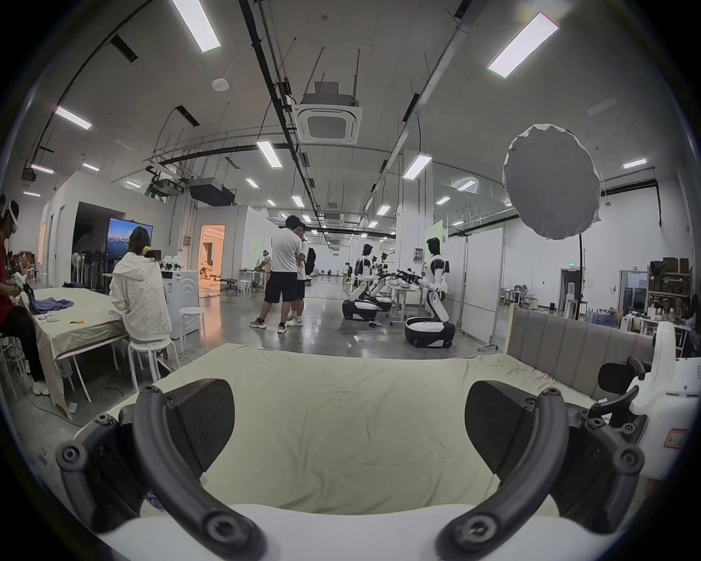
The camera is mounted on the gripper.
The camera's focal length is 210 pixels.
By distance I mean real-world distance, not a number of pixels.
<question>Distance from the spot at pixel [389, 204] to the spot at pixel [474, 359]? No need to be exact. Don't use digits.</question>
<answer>Seven hundred forty-two centimetres</answer>
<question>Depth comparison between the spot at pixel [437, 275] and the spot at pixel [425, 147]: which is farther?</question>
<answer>The spot at pixel [425, 147]</answer>
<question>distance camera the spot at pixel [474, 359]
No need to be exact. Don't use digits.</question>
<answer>One hundred seventeen centimetres</answer>
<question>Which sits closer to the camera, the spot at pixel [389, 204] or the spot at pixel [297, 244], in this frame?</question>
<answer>The spot at pixel [297, 244]</answer>
